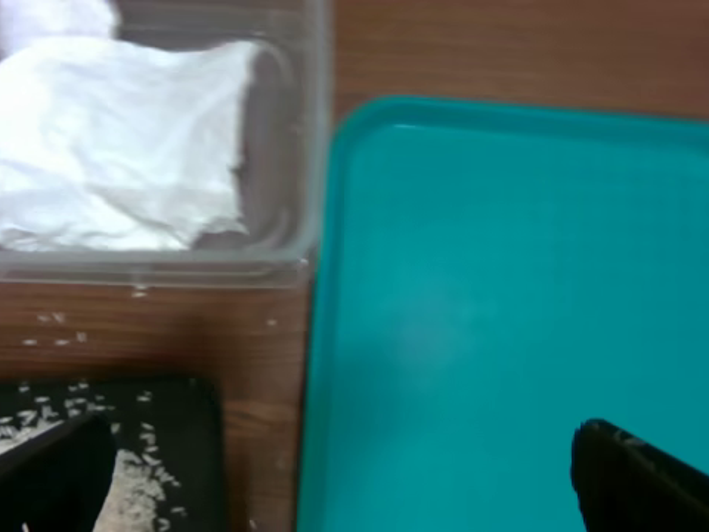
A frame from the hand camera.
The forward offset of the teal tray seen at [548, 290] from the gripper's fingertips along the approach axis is 210 millimeters.
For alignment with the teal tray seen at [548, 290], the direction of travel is right.
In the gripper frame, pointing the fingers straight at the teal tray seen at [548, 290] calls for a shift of 135 millimeters to the right and 82 millimeters down.
